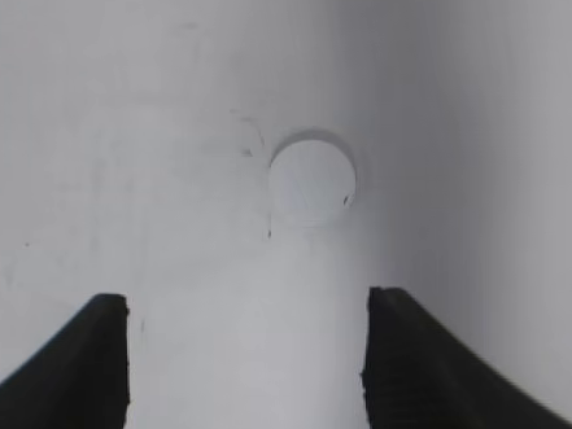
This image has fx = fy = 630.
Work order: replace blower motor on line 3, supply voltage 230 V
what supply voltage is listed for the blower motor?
230 V
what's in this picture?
A small white disc, possibly a cap, on a scuffed pale surface, with two dark gripper fingers at the bottom edge.
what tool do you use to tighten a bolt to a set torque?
A torque wrench
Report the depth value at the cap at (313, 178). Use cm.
27.9 cm
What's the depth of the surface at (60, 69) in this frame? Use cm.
28.3 cm
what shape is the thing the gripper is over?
It's round, like a disc.
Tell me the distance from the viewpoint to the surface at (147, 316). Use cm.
29.4 cm
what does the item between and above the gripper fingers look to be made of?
It looks like plain white plastic, though the photo is too blurry to be certain.
